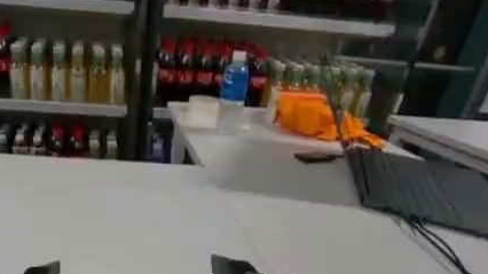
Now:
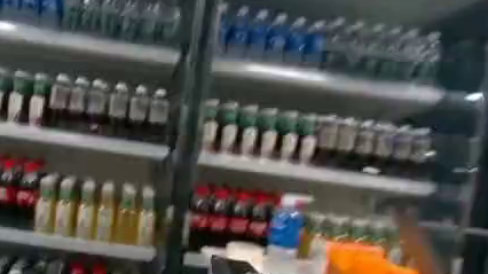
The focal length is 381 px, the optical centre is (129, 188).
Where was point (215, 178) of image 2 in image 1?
[184, 30]
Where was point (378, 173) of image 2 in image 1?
[344, 16]
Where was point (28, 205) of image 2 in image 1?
[2, 73]
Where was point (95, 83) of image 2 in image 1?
out of view
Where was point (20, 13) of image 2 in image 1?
out of view
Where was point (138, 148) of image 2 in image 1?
[103, 5]
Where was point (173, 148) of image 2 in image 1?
[139, 3]
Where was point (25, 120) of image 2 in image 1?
out of view
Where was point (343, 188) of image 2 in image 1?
[311, 33]
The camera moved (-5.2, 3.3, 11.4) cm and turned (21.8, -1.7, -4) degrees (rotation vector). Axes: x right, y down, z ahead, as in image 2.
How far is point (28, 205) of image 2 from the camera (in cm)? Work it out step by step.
Same point in image 1: (2, 73)
Lens distortion: small
Corrected for the turn = (2, 73) rotated by (-21.8, 1.7, 4) degrees = (23, 214)
Parallax in y = 214 − 205 = 9 px, too small to triangulate
Estimated depth ≈ 133.4 cm
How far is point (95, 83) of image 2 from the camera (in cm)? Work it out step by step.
Same point in image 1: out of view, so can't triangulate
Estimated depth ≈ 135.0 cm
